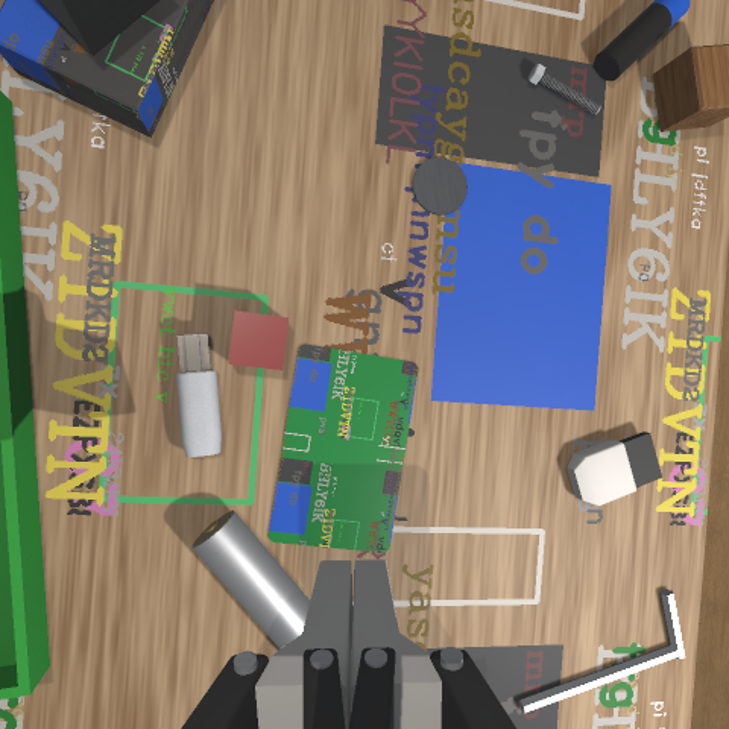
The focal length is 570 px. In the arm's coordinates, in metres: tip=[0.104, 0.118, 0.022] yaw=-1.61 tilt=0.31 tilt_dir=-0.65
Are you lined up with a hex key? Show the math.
Hex key: at (617, 669)
Where the gripper would land: (317, 500)
Error right in the picture ~ 0.142 m
Error up in the picture ~ -0.091 m
Picture right, in the arm's axes = (cos(yaw), sin(yaw)) = (cos(-1.61), sin(-1.61)) = (-0.039, -0.999)
Picture up, in the arm's axes = (-sin(yaw), cos(yaw)) = (0.999, -0.039)
Move = error right * picture right + error up * picture up = 0.142 * (-0.039, -0.999) + (-0.091) * (0.999, -0.039) = (-0.096, -0.138) m
Goal = tip + move = (0.104, 0.118) + (-0.096, -0.138) = (0.008, -0.020) m
Length of the move = sqrt((-0.096)**2 + (-0.138)**2) = 0.168 m
Lined up (within 0.02 m)? 0.168 >= 0.02, so no
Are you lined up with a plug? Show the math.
Plug: at (198, 397)
Where the gripper would land: (317, 500)
Error right in the picture ~ -0.048 m
Error up in the picture ~ 0.047 m
Picture right, in the arm's axes = (cos(yaw), sin(yaw)) = (cos(-1.61), sin(-1.61)) = (-0.039, -0.999)
Picture up, in the arm's axes = (-sin(yaw), cos(yaw)) = (0.999, -0.039)
Move = error right * picture right + error up * picture up = -0.048 * (-0.039, -0.999) + 0.047 * (0.999, -0.039) = (0.049, 0.046) m
Goal = tip + move = (0.104, 0.118) + (0.049, 0.046) = (0.153, 0.164) m
Length of the move = sqrt(0.049**2 + 0.046**2) = 0.067 m
Lined up (within 0.02 m)? 0.067 >= 0.02, so no
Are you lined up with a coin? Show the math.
Coin: at (439, 186)
Where the gripper would land: (317, 500)
Error right in the picture ~ 0.057 m
Error up in the picture ~ 0.137 m
Picture right, in the arm's axes = (cos(yaw), sin(yaw)) = (cos(-1.61), sin(-1.61)) = (-0.039, -0.999)
Picture up, in the arm's axes = (-sin(yaw), cos(yaw)) = (0.999, -0.039)
Move = error right * picture right + error up * picture up = 0.057 * (-0.039, -0.999) + 0.137 * (0.999, -0.039) = (0.135, -0.062) m
Goal = tip + move = (0.104, 0.118) + (0.135, -0.062) = (0.239, 0.056) m
Length of the move = sqrt(0.135**2 + (-0.062)**2) = 0.149 m
Lined up (within 0.02 m)? 0.149 >= 0.02, so no
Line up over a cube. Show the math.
Cube: at (258, 340)
Where the gripper would land: (317, 500)
Error right in the picture ~ -0.024 m
Error up in the picture ~ 0.069 m
Picture right, in the arm's axes = (cos(yaw), sin(yaw)) = (cos(-1.61), sin(-1.61)) = (-0.039, -0.999)
Picture up, in the arm's axes = (-sin(yaw), cos(yaw)) = (0.999, -0.039)
Move = error right * picture right + error up * picture up = -0.024 * (-0.039, -0.999) + 0.069 * (0.999, -0.039) = (0.070, 0.021) m
Goal = tip + move = (0.104, 0.118) + (0.070, 0.021) = (0.174, 0.139) m
Length of the move = sqrt(0.070**2 + 0.021**2) = 0.073 m
Lined up before moving (within 0.02 m)? 0.073 >= 0.02, so no
